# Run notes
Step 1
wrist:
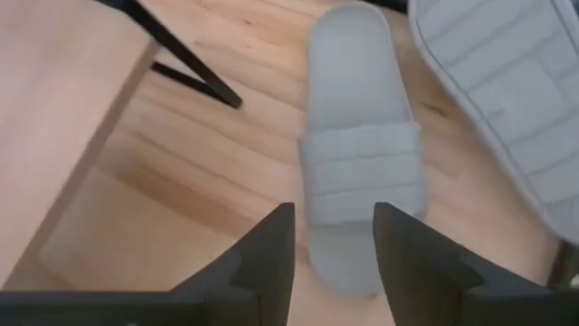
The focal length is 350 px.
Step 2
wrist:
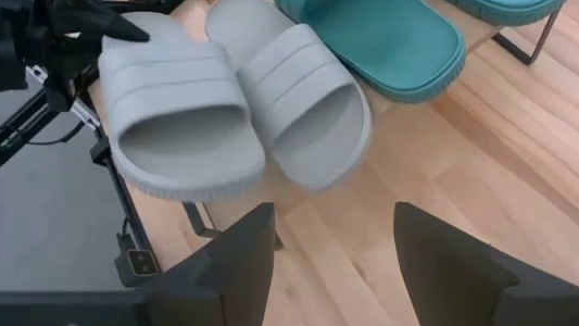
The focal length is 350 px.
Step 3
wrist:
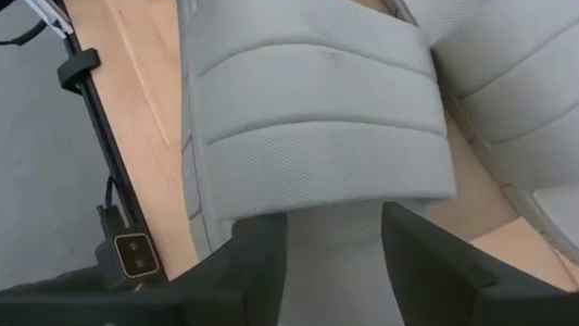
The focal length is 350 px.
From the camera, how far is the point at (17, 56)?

Roughly 170.7 centimeters from the viewpoint.

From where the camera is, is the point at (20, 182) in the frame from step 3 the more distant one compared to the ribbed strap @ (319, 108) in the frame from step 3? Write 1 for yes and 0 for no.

1

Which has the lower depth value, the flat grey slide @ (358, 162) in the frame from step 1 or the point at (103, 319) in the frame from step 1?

The point at (103, 319) in the frame from step 1.

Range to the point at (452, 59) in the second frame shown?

Depth: 26.9 centimeters.

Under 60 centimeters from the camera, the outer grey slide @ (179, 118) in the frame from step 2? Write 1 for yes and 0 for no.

1

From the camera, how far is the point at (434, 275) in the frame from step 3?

I'd estimate 7.1 centimeters.

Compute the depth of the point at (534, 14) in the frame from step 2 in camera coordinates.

Its depth is about 26.3 centimeters.

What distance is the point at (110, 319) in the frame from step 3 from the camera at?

The depth is 3.5 centimeters.

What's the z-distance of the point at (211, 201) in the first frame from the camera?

About 34.8 centimeters.

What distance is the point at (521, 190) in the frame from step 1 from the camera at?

25.2 centimeters.

